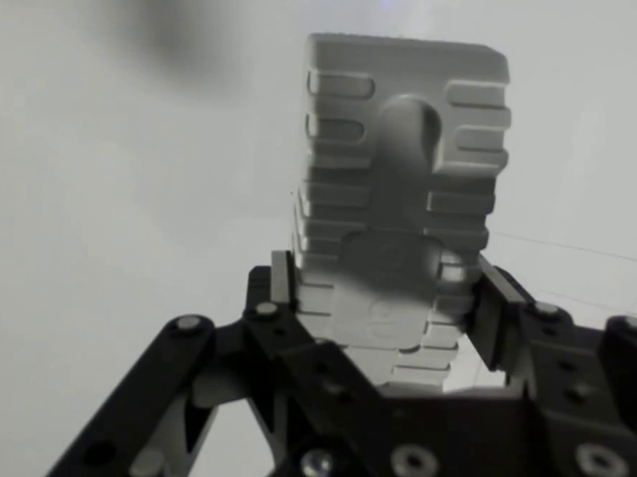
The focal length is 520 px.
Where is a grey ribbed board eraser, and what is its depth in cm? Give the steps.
Position in the image: (406, 125)
Opposite edges: (294, 203), (485, 219)
Apparent span = √((485 − 294)² + (219 − 203)²) = 192 px
Actual span ≈ 5.4 cm
Depth = focal length × actual span ÷ apparent span = 520 × 5.4 ÷ 192 = 14.6 cm
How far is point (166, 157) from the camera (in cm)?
47.8
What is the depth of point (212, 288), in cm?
50.1
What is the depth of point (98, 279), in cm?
49.5
